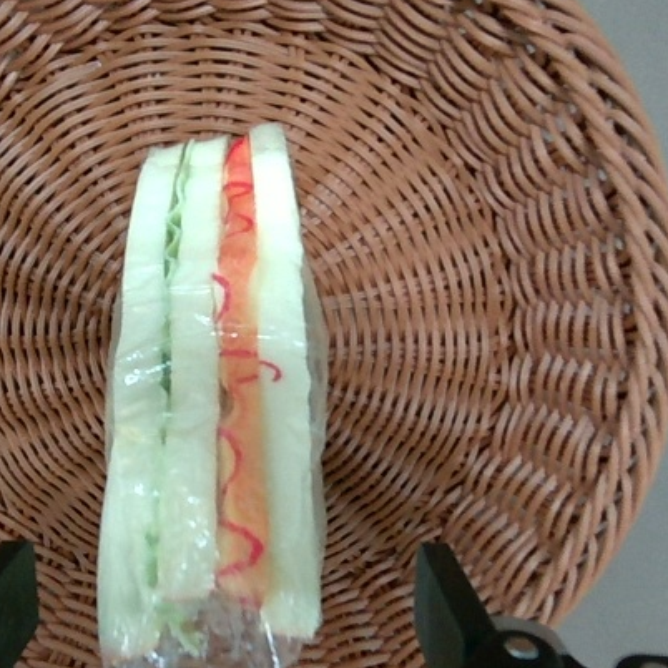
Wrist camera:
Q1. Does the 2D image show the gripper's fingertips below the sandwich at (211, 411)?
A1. Yes

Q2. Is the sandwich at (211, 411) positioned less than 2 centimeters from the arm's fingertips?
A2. No

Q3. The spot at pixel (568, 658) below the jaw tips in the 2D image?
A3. Yes

